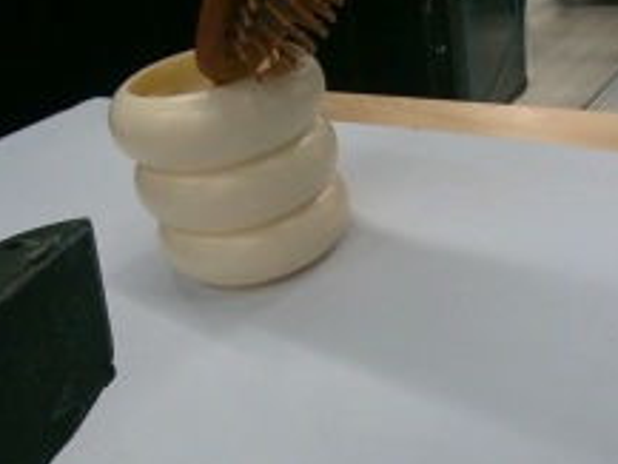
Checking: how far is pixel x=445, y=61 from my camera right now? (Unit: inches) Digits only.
65.2
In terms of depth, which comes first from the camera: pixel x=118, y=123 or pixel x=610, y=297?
pixel x=610, y=297
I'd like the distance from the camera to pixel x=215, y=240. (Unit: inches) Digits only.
11.8
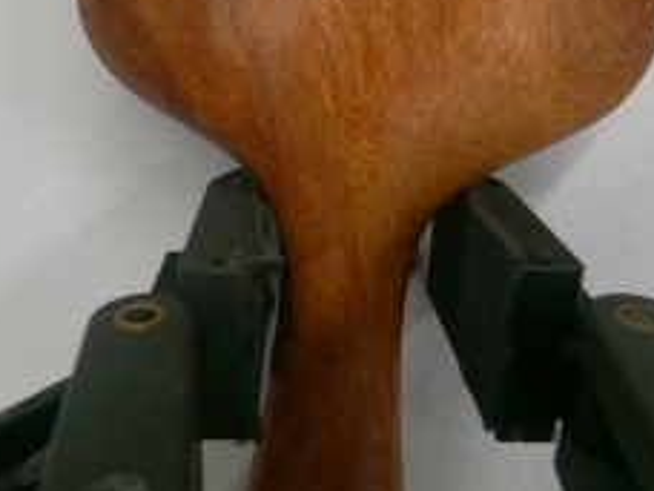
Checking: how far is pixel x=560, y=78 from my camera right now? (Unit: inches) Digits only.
3.0
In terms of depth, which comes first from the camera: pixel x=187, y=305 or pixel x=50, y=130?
pixel x=187, y=305
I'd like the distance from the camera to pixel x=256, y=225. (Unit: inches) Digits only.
3.2
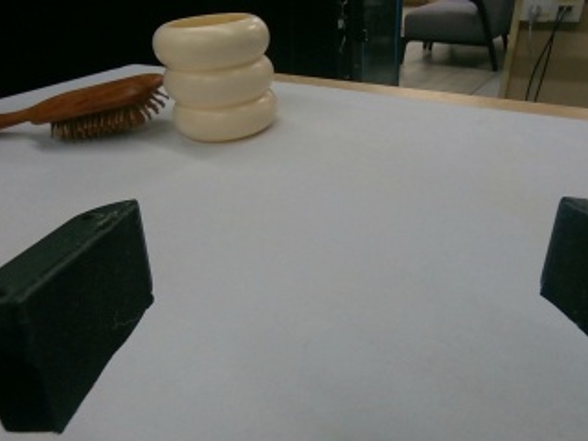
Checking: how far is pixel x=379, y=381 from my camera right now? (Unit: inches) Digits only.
6.1
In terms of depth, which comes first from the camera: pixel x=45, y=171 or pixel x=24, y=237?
pixel x=24, y=237
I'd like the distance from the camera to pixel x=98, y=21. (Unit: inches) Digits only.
49.7
